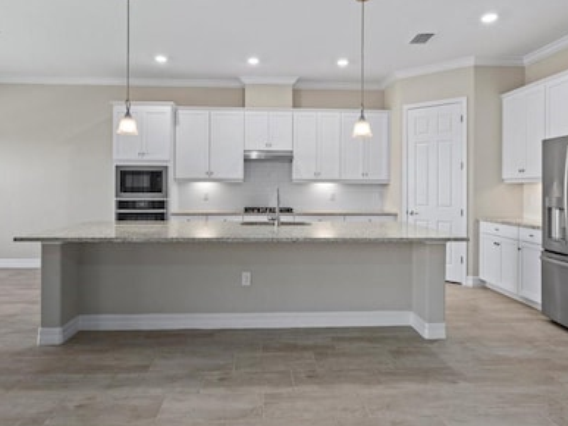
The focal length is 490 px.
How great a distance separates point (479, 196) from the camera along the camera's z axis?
233 inches

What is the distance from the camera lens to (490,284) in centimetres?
578

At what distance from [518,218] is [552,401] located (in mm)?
3498

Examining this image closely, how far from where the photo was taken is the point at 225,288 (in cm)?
424

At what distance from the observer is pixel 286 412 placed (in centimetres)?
271

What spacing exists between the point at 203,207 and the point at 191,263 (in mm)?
3040

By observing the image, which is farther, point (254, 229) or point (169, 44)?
point (169, 44)

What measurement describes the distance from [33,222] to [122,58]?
2882 millimetres

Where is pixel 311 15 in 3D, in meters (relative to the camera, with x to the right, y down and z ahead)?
(0.25, -1.81, 4.40)

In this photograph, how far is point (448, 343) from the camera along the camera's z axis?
3.89 metres

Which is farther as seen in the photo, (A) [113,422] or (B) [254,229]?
(B) [254,229]

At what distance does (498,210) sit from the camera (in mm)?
5936

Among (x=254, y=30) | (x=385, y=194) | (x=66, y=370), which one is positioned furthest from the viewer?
(x=385, y=194)

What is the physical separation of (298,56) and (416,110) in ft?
5.85

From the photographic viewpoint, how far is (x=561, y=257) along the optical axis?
13.9 ft

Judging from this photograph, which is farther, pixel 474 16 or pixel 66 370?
pixel 474 16

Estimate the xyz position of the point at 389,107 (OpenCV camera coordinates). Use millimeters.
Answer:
(1524, -1522, 6999)

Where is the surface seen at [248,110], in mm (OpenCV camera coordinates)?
(-500, -1448, 6828)

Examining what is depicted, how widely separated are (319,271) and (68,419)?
7.45 ft

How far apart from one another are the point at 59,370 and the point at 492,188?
16.4 feet

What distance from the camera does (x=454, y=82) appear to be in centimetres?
606

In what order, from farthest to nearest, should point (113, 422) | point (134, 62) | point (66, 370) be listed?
point (134, 62) > point (66, 370) > point (113, 422)

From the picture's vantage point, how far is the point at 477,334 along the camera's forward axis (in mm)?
4129
